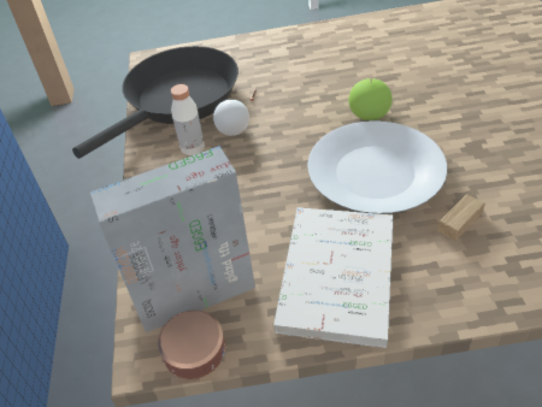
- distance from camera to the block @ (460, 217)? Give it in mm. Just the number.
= 869
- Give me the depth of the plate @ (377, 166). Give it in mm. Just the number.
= 985
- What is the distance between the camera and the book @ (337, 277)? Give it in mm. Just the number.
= 814
